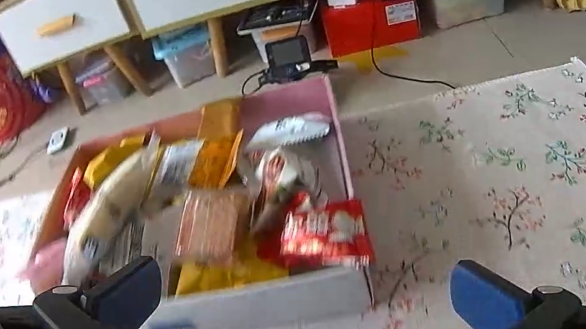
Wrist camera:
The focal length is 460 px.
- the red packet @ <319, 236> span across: 0.047 m.
